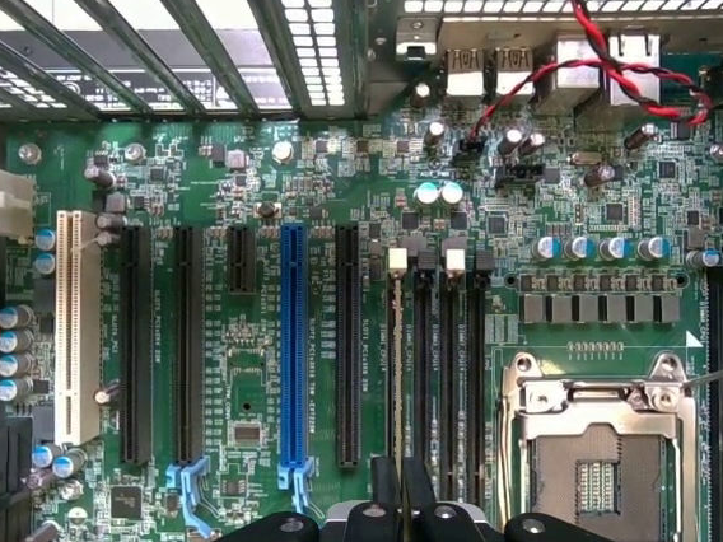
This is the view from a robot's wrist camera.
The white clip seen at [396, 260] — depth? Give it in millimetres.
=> 178 millimetres.
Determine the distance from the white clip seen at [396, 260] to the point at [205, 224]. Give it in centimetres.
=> 7.8 centimetres.
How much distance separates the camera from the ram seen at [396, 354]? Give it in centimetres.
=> 18.4 centimetres.
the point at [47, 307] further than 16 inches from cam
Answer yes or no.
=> No.
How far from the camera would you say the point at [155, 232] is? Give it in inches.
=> 7.8 inches.
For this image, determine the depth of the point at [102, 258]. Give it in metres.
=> 0.194 metres.
